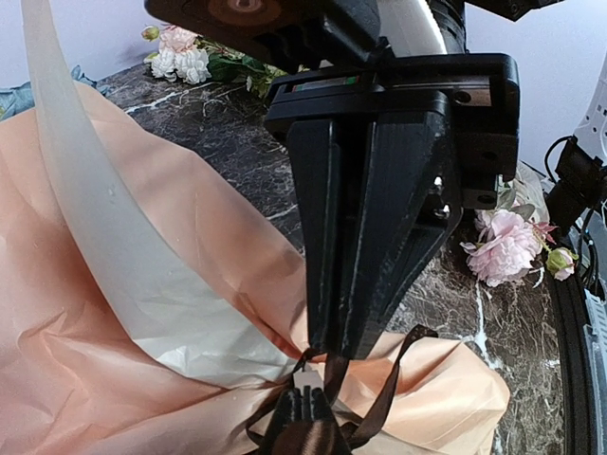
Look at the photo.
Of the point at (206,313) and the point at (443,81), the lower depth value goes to the point at (443,81).
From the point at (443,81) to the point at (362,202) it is 5 centimetres.
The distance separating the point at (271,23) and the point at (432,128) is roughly 5 centimetres.
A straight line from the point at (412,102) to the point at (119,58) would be 59 centimetres long.
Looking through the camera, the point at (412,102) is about 9 centimetres away.
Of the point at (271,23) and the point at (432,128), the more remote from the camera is the point at (432,128).
